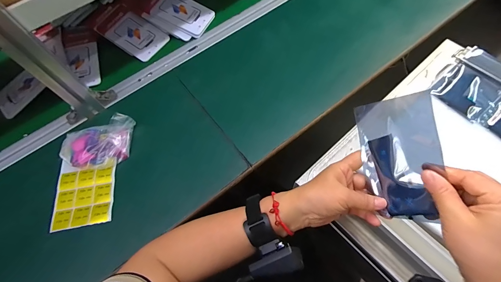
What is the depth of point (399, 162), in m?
0.315
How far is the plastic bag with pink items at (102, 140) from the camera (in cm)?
48.3
